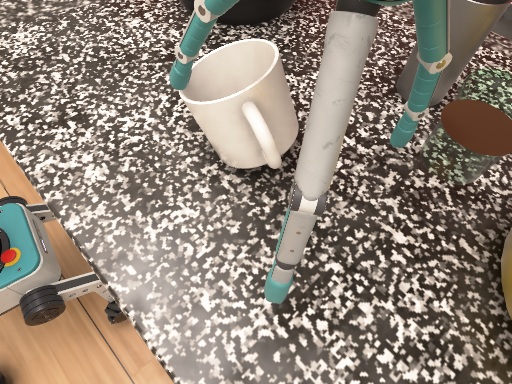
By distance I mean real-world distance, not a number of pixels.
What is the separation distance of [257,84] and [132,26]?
302 mm

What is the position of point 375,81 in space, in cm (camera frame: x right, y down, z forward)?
(14.9, -13.8, 40.5)

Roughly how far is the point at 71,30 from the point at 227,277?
1.309 feet

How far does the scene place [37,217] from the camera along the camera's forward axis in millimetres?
976

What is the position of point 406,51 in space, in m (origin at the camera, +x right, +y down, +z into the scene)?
(0.203, -0.190, 0.440)

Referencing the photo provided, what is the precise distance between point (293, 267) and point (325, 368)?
0.11 meters

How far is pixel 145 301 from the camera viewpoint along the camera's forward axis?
256 millimetres

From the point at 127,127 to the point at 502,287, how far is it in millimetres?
384

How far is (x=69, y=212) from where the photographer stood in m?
0.29

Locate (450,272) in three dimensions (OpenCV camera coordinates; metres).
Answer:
(0.166, 0.069, 0.279)

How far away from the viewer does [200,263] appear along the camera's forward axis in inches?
10.79

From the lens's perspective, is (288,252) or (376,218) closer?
(288,252)

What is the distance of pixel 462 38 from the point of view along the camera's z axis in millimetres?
309

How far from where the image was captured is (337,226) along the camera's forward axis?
11.71 inches

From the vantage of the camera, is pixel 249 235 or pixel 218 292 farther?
pixel 249 235

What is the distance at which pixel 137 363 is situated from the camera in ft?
3.38

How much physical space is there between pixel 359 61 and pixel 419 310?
0.23 metres

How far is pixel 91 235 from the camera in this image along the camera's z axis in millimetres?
283

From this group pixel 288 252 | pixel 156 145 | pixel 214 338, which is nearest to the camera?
pixel 288 252

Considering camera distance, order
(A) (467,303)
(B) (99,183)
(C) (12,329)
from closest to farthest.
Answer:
1. (A) (467,303)
2. (B) (99,183)
3. (C) (12,329)

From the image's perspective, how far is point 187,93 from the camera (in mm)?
288

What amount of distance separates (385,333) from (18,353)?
122.4cm
